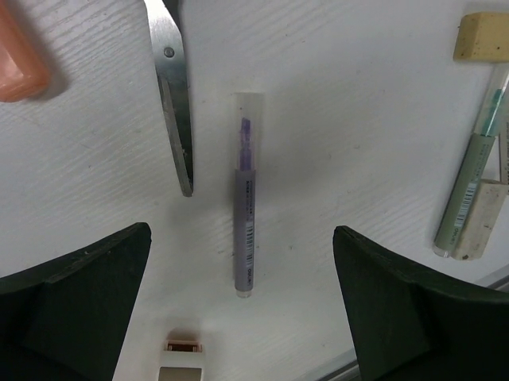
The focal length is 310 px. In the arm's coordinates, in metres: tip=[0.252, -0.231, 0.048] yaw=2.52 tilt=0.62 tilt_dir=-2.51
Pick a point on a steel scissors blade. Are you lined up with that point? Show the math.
Steel scissors blade: at (176, 103)
Going straight down, the gripper lands at: (231, 212)
Gap right in the picture ≈ -0.026 m
Gap up in the picture ≈ 0.059 m
Picture right, in the arm's axes = (cos(yaw), sin(yaw)) = (cos(2.52), sin(2.52)) = (-0.813, 0.582)
Picture up, in the arm's axes = (-sin(yaw), cos(yaw)) = (-0.582, -0.813)
Move = gap right × picture right + gap up × picture up = -0.026 × (-0.813, 0.582) + 0.059 × (-0.582, -0.813) = (-0.013, -0.063) m
Goal = tip + move = (0.252, -0.231) + (-0.013, -0.063) = (0.239, -0.294) m
Length of the move = √((-0.013)² + (-0.063)²) = 0.064 m
Lined up (within 0.02 m)? 0.064 ≥ 0.02, so no
